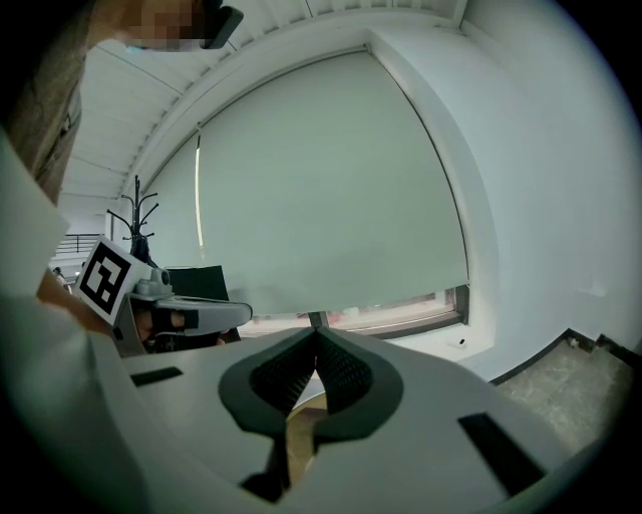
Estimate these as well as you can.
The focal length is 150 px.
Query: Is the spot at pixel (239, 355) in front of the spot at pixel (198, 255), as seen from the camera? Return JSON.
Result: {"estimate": true}
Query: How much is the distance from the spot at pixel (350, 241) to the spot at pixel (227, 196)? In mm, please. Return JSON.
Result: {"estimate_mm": 921}
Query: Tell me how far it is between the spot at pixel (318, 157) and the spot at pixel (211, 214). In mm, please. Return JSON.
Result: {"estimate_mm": 903}
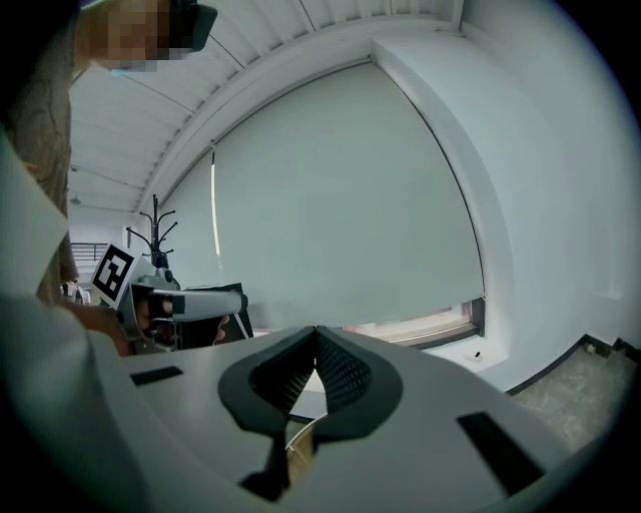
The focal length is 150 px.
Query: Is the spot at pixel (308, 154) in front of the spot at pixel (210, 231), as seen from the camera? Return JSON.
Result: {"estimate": true}
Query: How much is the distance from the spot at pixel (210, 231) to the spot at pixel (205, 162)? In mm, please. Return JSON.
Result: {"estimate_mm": 855}
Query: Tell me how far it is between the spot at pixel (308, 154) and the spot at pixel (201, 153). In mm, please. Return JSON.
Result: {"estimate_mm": 1494}
